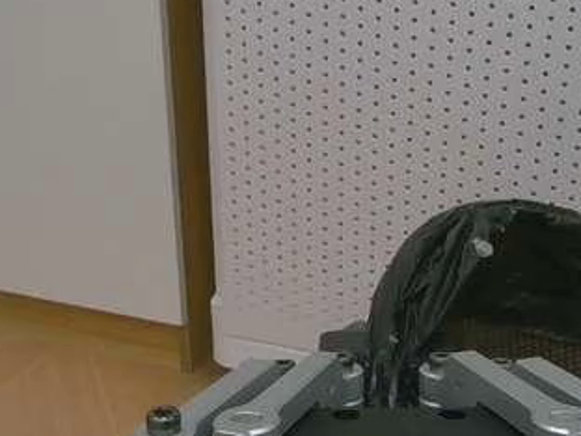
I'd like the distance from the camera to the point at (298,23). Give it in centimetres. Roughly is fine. 70 centimetres.
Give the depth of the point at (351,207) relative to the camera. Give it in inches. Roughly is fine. 29 inches.
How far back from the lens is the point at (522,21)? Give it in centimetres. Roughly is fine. 62 centimetres.
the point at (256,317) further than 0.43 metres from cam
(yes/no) Yes.
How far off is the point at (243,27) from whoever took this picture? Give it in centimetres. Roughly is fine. 72 centimetres.
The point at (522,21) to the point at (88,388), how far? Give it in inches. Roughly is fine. 27 inches.
